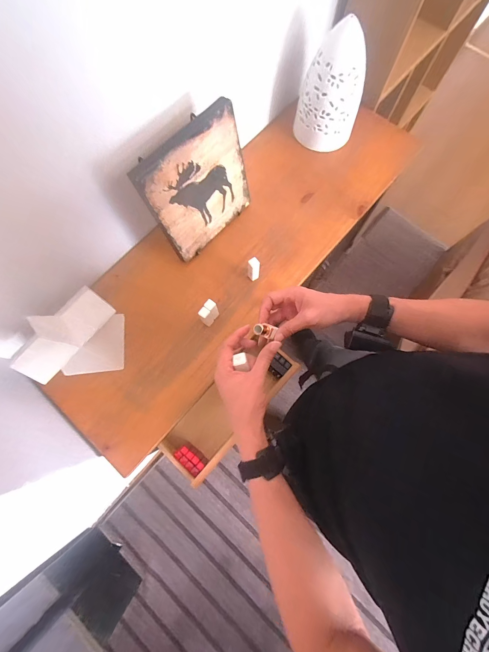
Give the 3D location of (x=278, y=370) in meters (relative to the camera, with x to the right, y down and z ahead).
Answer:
(0.107, 0.143, 0.894)

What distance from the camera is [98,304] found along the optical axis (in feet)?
1.841

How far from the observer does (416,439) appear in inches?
15.45

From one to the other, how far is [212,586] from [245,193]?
5.396ft

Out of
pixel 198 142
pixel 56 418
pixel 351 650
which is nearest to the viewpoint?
pixel 351 650

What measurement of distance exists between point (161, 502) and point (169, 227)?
1.338m

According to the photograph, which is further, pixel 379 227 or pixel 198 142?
pixel 379 227

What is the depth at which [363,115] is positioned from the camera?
83.0cm

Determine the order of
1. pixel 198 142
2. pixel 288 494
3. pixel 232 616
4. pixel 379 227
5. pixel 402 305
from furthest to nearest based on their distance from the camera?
pixel 379 227, pixel 232 616, pixel 198 142, pixel 402 305, pixel 288 494

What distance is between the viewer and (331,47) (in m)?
0.658

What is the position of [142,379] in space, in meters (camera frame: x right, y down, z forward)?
(-0.241, 0.127, 0.661)

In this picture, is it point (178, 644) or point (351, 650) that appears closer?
point (351, 650)

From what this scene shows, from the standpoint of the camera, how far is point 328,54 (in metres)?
0.665

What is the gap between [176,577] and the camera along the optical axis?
129.5 centimetres

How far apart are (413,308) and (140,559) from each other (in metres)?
1.603

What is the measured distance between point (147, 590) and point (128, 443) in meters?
1.166

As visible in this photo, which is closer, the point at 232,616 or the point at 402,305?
the point at 402,305

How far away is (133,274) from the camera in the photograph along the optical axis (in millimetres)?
725

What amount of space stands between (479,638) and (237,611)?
5.134 feet

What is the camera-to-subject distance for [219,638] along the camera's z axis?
1.232 meters

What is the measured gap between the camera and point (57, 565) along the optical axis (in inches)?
41.49

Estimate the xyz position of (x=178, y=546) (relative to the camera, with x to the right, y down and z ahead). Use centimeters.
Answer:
(-31.4, 104.7, 132.7)

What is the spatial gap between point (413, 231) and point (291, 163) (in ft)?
4.574
